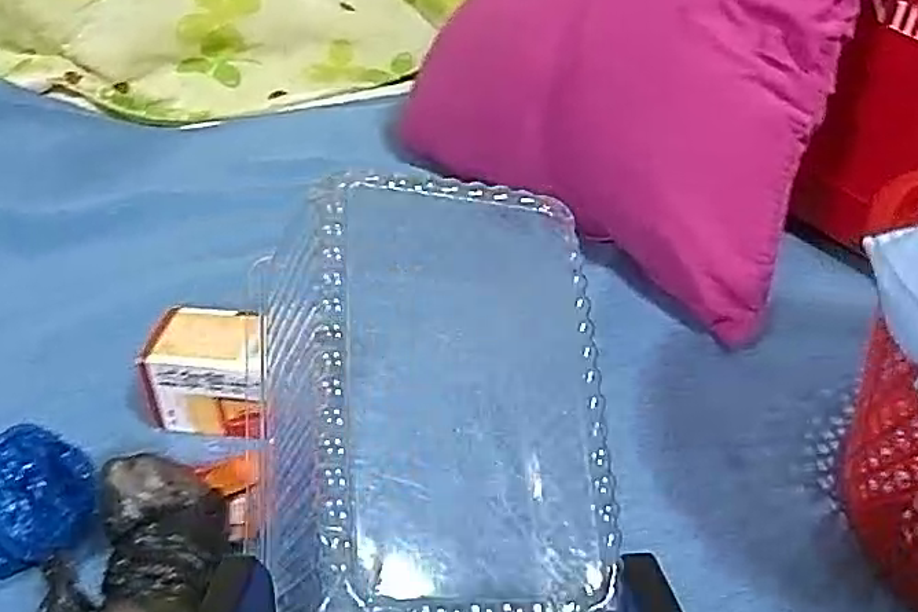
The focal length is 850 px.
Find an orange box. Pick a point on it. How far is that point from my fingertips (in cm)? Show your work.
Where the fingertips would meet: pixel (428, 580), depth ≈ 13.1 cm
Orange box: pixel (198, 362), depth ≈ 40.7 cm
Ahead = object depth − fingertip depth = 40.7 − 13.1 = 27.6 cm
Right of the fingertips ≈ -11.4 cm
Down from the fingertips ≈ -3.4 cm
Straight-line distance = √(ahead² + right² + down²) = √(27.6² + (-11.4)² + (-3.4)²) = 30.1 cm
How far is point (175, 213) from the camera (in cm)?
62.8
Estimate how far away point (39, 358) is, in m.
0.492
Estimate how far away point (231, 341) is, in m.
0.417
